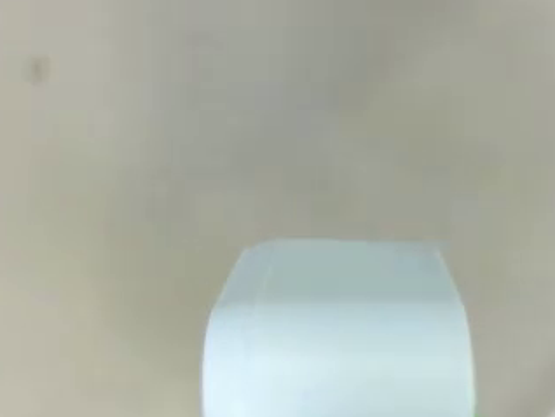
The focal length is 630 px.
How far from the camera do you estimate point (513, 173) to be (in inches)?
13.47

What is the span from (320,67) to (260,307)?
0.253m

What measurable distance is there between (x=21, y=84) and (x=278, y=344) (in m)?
0.314

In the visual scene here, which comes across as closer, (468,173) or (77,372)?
(468,173)

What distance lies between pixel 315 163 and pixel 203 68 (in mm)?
81

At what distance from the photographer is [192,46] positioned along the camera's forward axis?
34.1 cm

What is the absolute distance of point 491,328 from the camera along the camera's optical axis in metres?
0.368

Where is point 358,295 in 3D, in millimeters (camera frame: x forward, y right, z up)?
(107, 14, -15)

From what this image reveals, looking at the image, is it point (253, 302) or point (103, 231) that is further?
point (103, 231)

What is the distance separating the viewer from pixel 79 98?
35.4 cm

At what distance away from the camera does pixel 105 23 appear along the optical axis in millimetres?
341

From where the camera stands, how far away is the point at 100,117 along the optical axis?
1.169 ft

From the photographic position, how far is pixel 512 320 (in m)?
0.366

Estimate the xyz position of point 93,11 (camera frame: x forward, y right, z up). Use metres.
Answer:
(0.340, -0.105, 0.113)

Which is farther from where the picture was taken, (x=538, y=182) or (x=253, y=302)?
(x=538, y=182)

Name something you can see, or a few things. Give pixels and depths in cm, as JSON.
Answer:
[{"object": "bare clock", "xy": [335, 416], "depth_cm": 9.7}]

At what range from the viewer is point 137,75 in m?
0.348

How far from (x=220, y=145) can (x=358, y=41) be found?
9.6cm
